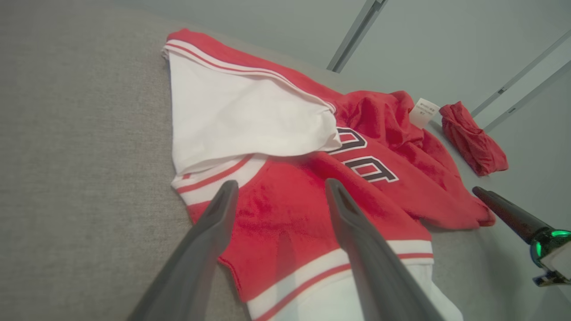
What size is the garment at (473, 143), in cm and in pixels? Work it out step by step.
Real span ≈ 15.2 cm
Edge pixels: (444, 106), (496, 171)
Span in pixels = √((496 - 444)² + (171 - 106)²) = 83 px
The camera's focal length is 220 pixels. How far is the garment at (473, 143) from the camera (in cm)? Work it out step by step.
Distance from the camera = focal length · real span / span in pixels = 220 · 15.2 / 83 = 40.3 cm
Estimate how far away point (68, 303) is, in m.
0.081
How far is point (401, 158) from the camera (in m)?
0.202
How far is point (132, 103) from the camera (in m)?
0.148
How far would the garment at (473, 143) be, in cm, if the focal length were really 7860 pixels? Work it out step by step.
Distance from the camera = focal length · real span / span in pixels = 7860 · 15.2 / 83 = 1439.4 cm
